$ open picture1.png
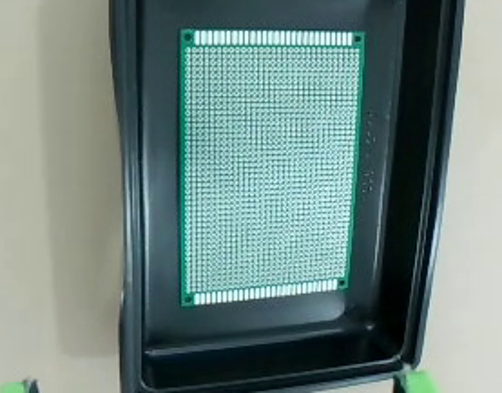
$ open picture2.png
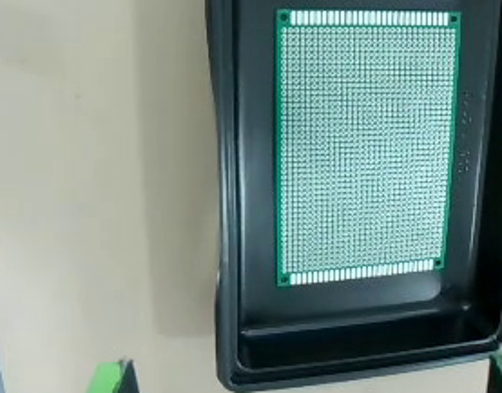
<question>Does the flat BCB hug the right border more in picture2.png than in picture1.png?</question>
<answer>yes</answer>
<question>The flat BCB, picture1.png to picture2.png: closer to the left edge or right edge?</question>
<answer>right edge</answer>
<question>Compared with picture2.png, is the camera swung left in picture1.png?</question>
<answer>no</answer>
